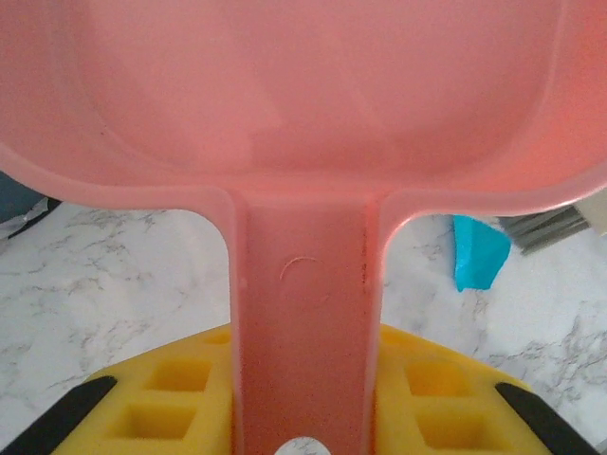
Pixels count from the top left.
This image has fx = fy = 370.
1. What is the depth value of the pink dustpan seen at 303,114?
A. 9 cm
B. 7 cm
A.
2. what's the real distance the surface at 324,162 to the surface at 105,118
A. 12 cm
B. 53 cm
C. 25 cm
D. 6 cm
D.
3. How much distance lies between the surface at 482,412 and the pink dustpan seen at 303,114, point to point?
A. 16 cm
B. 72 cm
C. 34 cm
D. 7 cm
D.
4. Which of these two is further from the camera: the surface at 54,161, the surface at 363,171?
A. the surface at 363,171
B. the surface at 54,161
A.
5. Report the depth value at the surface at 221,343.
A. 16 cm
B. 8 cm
B.
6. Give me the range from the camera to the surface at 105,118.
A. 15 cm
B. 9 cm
B.
